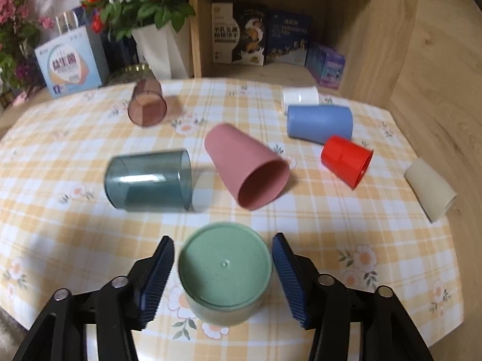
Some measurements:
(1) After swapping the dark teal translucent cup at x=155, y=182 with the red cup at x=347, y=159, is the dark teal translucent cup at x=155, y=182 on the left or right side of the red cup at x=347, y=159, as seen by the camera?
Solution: right
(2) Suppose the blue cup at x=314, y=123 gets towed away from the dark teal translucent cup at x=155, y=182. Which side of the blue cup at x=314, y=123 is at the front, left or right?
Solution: right
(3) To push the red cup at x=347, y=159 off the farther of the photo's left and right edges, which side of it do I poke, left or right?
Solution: right
